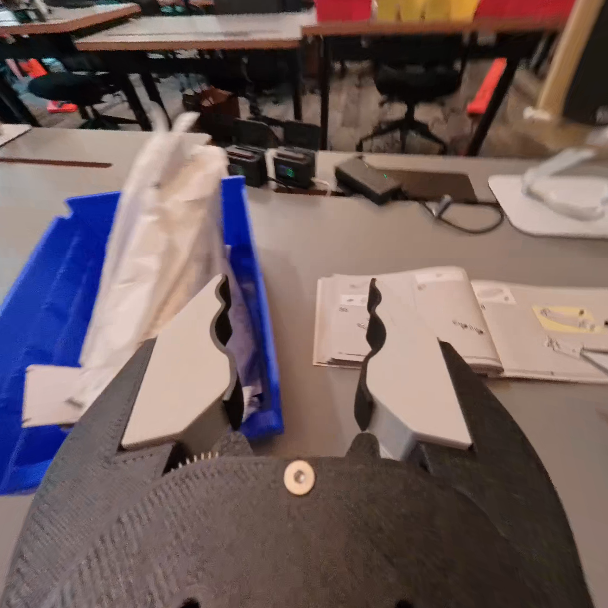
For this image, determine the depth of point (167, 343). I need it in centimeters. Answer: 9 cm
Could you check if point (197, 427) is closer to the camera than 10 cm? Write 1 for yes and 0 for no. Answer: 1
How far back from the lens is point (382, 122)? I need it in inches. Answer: 84 in
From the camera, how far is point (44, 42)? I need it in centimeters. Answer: 142 cm
